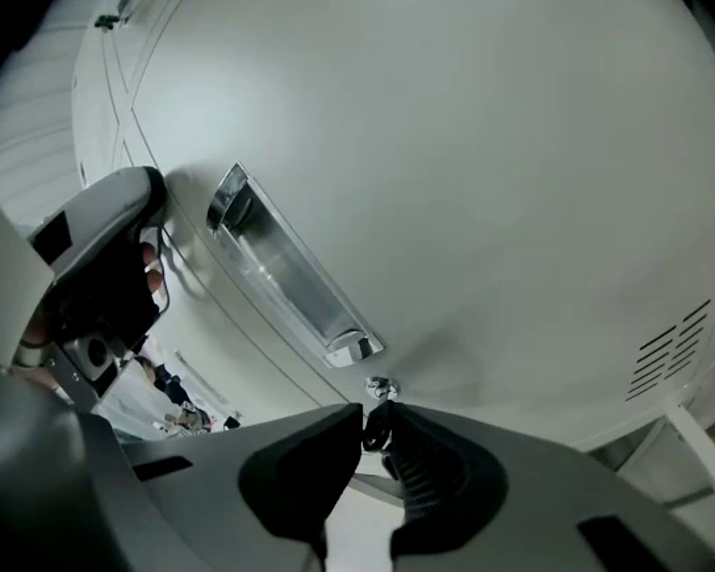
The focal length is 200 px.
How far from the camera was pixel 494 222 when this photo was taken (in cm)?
6.1

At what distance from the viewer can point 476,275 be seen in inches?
2.80

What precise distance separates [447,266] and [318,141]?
0.069 metres

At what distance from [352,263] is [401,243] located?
0.075ft

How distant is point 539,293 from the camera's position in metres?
0.064

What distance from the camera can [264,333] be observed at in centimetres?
13.2

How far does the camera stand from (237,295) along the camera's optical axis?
12.3cm

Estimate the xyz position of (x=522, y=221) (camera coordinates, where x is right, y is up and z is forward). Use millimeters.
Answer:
(58, 25, 57)

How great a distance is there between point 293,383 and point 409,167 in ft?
0.541

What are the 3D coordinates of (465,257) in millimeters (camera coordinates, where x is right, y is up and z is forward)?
(41, 12, 70)

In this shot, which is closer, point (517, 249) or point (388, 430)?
point (517, 249)

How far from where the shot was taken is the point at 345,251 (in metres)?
0.086

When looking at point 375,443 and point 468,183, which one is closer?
point 468,183

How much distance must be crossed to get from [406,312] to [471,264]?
3.5 centimetres

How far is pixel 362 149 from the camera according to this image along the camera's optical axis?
65 millimetres

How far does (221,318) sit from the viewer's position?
0.468ft

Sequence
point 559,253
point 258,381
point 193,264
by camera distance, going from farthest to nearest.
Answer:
point 258,381 → point 193,264 → point 559,253

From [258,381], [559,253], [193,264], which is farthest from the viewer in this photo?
[258,381]

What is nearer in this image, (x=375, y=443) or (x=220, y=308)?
(x=375, y=443)

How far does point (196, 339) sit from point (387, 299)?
0.713ft

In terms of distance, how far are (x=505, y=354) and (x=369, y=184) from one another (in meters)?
0.100

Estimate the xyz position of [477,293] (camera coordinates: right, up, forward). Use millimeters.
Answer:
(49, -3, 74)

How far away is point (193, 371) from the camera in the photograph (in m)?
0.246
